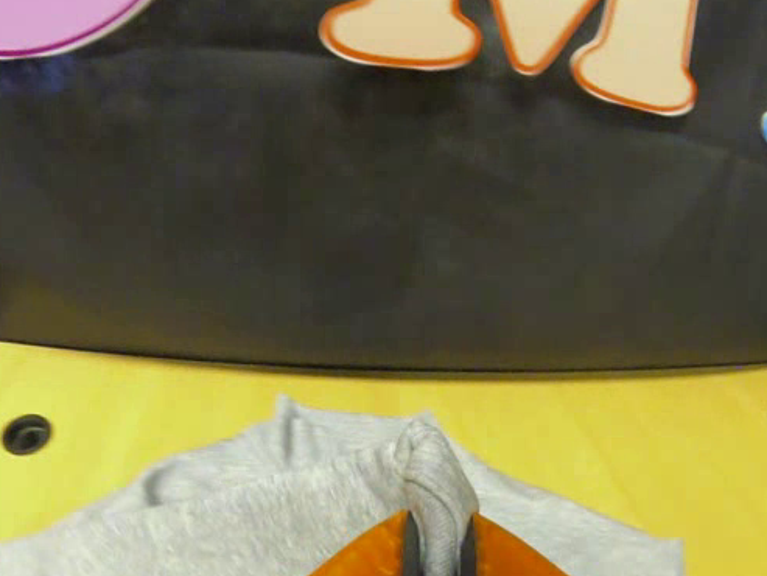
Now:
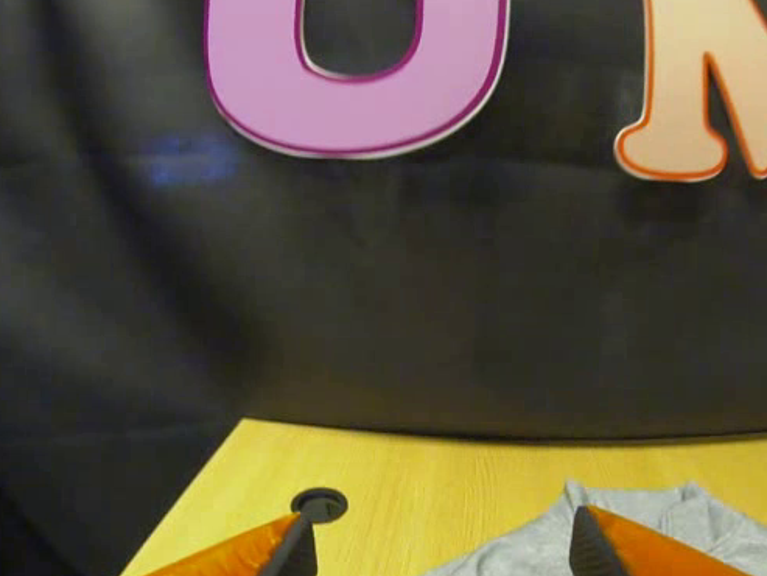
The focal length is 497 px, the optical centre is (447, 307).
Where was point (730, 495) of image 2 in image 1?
[472, 437]
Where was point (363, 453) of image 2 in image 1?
[82, 377]
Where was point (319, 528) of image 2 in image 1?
[22, 460]
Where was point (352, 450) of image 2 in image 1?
[72, 373]
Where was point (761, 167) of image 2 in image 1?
[528, 62]
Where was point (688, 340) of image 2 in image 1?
[419, 259]
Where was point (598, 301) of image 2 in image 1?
[301, 209]
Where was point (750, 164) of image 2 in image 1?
[513, 57]
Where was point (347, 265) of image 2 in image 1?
[43, 172]
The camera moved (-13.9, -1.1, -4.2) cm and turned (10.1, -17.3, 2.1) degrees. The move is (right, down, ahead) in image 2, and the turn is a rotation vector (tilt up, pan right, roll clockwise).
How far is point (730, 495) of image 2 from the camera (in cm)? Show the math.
In image 1: (472, 437)
Lens distortion: too large to triangulate
Depth by eye ~ 42.8 cm
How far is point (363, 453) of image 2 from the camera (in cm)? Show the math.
In image 1: (82, 377)
Lens distortion: too large to triangulate
Depth by eye ~ 50.4 cm
